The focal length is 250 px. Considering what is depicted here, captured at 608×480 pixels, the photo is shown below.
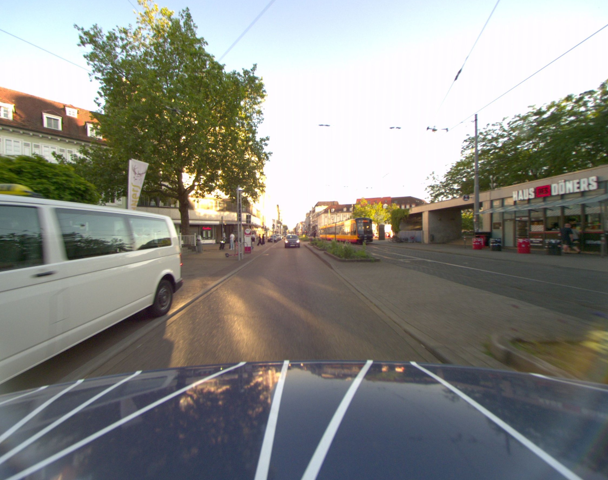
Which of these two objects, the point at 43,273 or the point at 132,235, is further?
the point at 132,235

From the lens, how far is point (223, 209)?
40.8 m

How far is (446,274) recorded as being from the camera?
919cm

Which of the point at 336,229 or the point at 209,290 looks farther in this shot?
the point at 336,229

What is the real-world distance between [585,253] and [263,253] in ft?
66.9

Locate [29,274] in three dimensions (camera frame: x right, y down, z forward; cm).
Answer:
(-259, 33, 214)

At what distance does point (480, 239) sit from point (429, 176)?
20.7m

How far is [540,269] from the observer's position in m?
10.2

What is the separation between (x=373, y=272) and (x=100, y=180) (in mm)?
15296

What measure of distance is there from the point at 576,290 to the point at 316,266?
27.6 ft

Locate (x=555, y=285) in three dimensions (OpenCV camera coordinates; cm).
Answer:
(686, 125, 732)

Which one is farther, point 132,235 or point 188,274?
point 188,274

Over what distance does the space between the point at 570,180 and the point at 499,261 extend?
8241 mm

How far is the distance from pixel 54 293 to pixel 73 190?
24.9 feet

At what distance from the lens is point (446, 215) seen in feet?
101

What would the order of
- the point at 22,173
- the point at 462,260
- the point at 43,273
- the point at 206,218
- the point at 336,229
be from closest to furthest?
the point at 43,273
the point at 22,173
the point at 462,260
the point at 206,218
the point at 336,229

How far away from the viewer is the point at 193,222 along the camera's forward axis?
1256 inches

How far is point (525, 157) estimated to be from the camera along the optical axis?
27.9 meters

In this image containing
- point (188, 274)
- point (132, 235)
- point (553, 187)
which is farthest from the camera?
point (553, 187)

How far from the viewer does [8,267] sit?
210 centimetres

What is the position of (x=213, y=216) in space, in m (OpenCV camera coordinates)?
(-13.25, -3.32, 34.71)

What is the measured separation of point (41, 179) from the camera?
707 centimetres

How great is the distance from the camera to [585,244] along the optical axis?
49.5 ft
